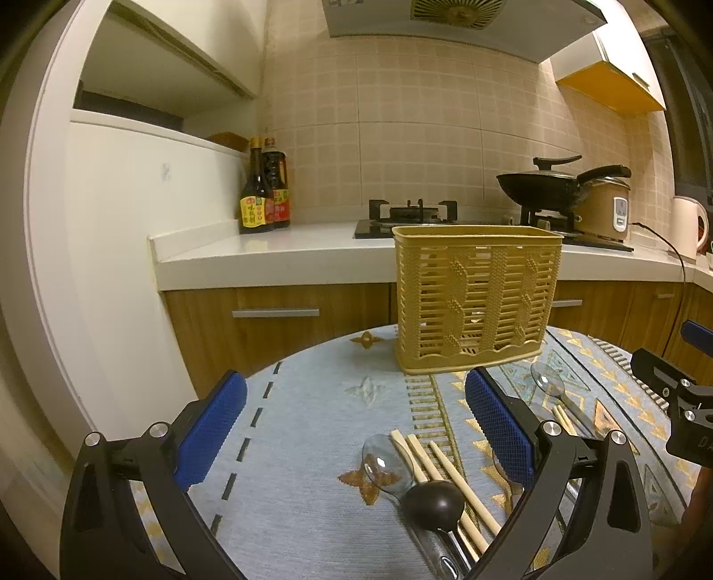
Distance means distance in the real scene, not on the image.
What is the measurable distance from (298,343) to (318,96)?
84.9cm

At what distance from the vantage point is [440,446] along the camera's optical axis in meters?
0.185

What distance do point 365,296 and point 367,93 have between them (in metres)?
0.798

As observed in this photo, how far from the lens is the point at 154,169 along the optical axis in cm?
34.6

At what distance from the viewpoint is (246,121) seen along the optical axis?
77.3 centimetres

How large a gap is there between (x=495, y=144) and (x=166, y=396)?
3.943 ft

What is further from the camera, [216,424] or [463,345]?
[463,345]

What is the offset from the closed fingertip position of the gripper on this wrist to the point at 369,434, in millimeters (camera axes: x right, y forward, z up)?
(11, 75, -78)

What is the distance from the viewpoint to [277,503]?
0.143 metres

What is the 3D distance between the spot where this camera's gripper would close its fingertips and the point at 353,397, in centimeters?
13.5

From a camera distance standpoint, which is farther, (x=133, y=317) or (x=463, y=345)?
(x=133, y=317)

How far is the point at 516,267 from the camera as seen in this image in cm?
23.2

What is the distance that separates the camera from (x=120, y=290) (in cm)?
29.6

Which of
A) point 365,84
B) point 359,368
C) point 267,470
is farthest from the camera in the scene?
point 365,84

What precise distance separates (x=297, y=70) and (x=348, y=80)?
196mm

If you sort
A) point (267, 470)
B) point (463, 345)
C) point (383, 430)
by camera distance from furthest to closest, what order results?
point (463, 345), point (383, 430), point (267, 470)

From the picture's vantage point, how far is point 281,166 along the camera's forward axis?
753 millimetres

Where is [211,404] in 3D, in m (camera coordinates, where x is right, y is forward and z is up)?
(-0.049, 0.078, -0.036)

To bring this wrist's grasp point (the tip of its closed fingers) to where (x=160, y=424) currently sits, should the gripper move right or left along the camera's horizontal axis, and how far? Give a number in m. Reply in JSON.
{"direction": "left", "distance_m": 0.060}

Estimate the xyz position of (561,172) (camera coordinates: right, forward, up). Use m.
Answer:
(0.538, 0.514, 0.323)

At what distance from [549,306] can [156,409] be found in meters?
0.595

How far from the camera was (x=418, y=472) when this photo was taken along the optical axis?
16.2 cm

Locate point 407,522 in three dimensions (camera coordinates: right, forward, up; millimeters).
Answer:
(32, 127, -141)

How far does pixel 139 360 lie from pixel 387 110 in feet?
3.218

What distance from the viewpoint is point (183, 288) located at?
0.389 m

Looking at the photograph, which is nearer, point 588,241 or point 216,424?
point 216,424

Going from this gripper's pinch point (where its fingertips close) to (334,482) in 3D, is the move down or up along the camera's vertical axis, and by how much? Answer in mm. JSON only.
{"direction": "down", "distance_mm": 97}
